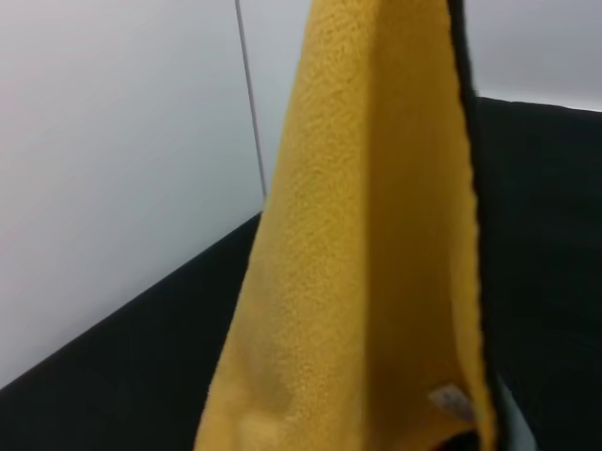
Checking: how far is pixel column 202, row 143 from pixel column 97, row 359? In millimeters, please. Format: JSON
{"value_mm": 194}

What distance separates pixel column 97, row 359 from the camera? In millimeters, please. Format: JSON
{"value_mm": 424}

please estimate depth for pixel column 148, row 62
In millimeters, please. Format: JSON
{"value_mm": 428}

Report the depth value at pixel column 146, row 345. In millimeters, please. Format: JSON
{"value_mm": 433}

In this picture, how far from the camera is pixel column 183, row 305? In millimeters, please. Format: JSON
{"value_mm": 470}

How much distance separates the camera from pixel column 202, row 143? In millimeters, please. Format: JSON
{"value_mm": 492}

